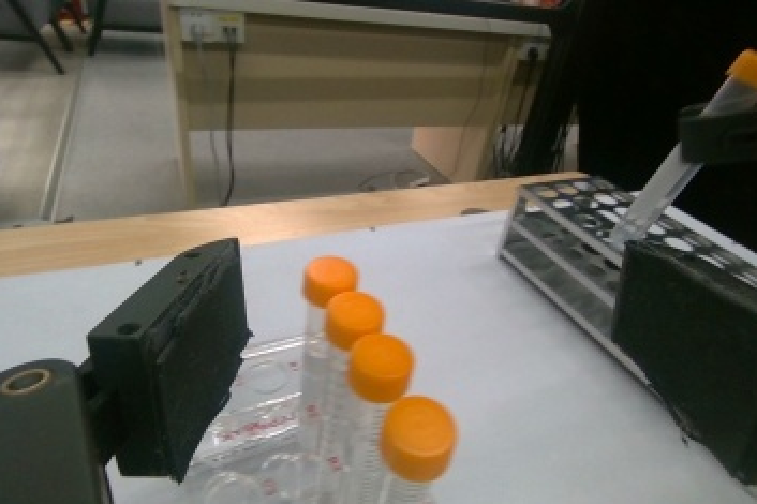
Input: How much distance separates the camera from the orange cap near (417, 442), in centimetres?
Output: Somewhere near 12.3 cm.
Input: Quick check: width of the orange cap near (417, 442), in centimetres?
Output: That'd be about 1.9 cm.
